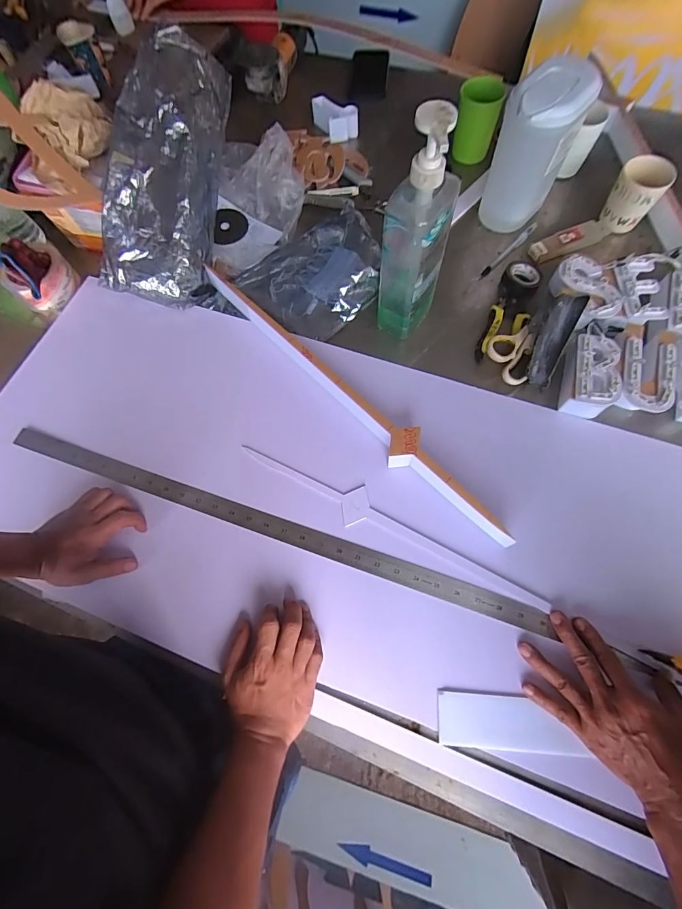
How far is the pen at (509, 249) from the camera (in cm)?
66.9
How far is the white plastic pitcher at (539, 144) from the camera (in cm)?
61.6
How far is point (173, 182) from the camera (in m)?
0.56
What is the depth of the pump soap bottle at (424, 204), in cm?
50.1
